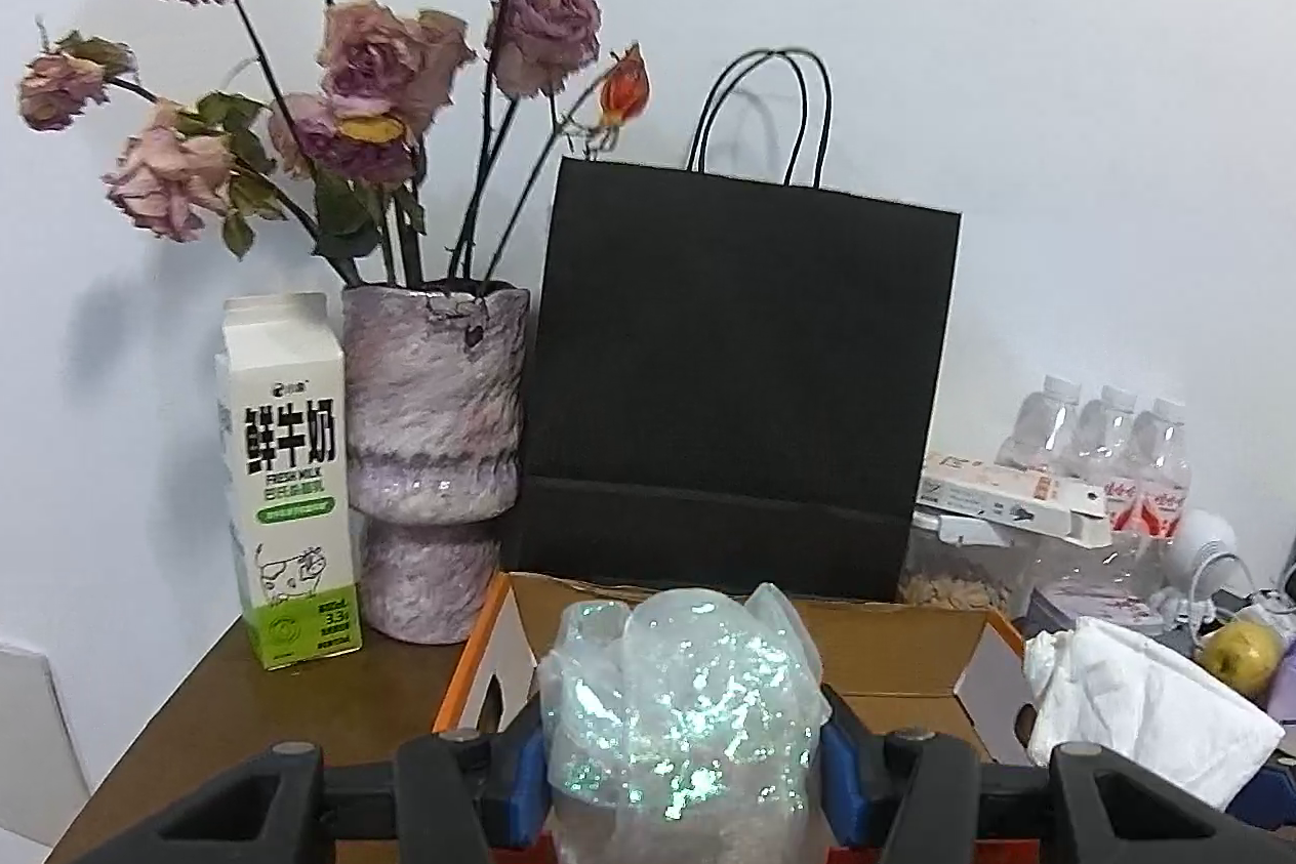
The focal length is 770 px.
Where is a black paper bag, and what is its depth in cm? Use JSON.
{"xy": [735, 364], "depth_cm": 45.6}
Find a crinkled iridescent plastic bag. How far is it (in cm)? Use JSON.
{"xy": [684, 710], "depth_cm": 11.9}
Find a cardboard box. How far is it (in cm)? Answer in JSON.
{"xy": [935, 669], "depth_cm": 49.7}
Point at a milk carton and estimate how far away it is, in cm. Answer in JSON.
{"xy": [280, 368], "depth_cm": 38.9}
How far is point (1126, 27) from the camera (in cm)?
48.2
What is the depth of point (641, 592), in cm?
47.2
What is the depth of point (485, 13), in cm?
46.4
